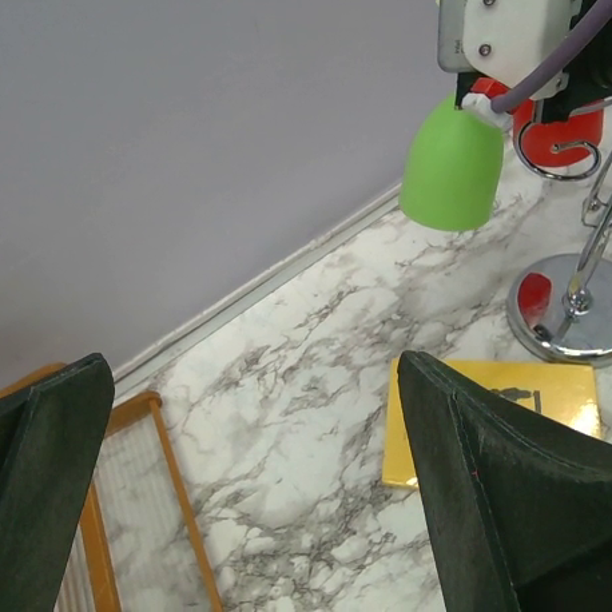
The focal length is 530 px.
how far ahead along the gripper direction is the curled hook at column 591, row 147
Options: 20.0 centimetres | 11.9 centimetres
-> 20.0 centimetres
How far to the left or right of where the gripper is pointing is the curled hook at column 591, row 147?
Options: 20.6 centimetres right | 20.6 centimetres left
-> 20.6 centimetres right
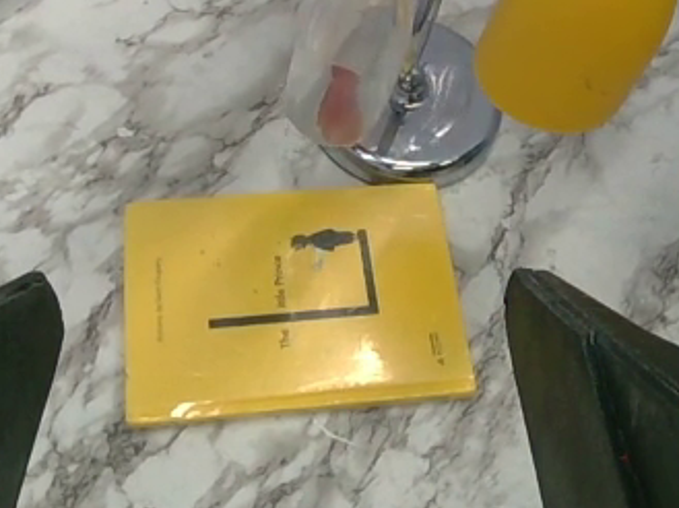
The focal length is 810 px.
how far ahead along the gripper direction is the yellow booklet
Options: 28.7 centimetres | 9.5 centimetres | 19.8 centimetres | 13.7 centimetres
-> 19.8 centimetres
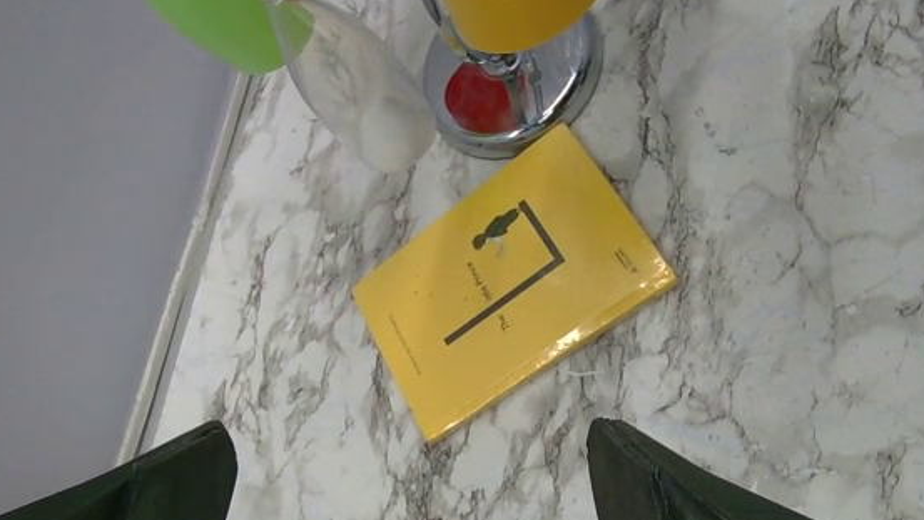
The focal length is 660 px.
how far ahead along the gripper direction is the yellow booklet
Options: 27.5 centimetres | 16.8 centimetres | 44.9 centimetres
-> 27.5 centimetres
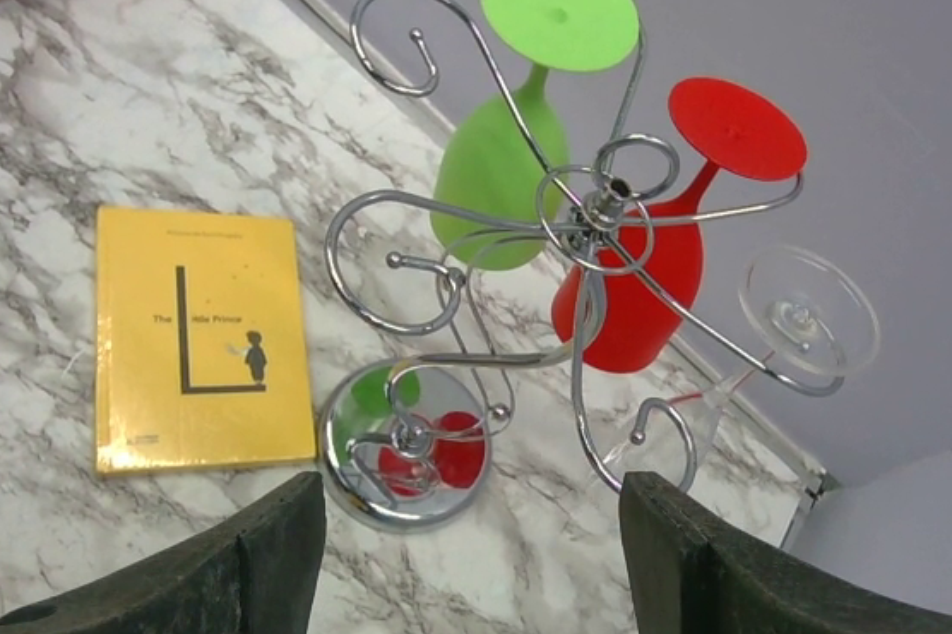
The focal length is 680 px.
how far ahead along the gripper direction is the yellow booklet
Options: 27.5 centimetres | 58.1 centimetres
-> 27.5 centimetres
